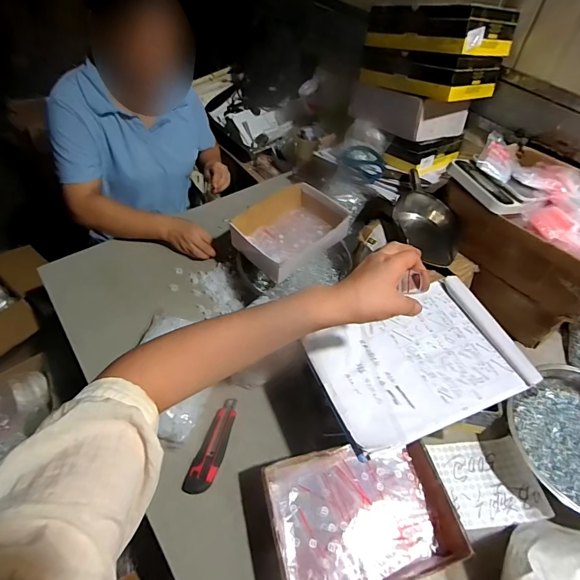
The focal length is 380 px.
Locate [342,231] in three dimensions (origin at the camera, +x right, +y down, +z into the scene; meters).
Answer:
(0.116, -0.129, 0.834)

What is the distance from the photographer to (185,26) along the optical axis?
84.9cm

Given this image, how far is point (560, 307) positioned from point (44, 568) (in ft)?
2.598

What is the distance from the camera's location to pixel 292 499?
0.552 metres

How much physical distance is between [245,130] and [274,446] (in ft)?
3.389

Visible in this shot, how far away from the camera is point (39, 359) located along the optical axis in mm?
1010

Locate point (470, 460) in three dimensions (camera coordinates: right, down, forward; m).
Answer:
(0.305, 0.288, 0.637)

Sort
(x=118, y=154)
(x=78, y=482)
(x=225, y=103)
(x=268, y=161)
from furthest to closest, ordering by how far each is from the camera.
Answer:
(x=225, y=103)
(x=268, y=161)
(x=118, y=154)
(x=78, y=482)

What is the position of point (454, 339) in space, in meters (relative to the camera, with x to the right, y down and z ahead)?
(0.258, 0.078, 0.593)

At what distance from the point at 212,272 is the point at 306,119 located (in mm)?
660

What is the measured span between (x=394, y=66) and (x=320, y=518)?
878 mm

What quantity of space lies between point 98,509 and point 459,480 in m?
0.571

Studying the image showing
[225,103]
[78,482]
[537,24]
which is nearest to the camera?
[78,482]

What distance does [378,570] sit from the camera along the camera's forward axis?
0.501 m

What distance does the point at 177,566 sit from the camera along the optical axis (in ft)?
1.752

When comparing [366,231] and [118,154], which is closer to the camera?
[366,231]

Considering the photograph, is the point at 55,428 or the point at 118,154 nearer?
the point at 55,428

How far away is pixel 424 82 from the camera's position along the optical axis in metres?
0.788

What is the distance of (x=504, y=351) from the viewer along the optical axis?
0.580 m

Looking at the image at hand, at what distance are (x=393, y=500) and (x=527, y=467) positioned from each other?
9.54 inches

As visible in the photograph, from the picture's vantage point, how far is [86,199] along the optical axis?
2.790 feet

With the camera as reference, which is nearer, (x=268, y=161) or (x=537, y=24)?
(x=537, y=24)

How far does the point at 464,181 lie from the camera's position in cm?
70.0
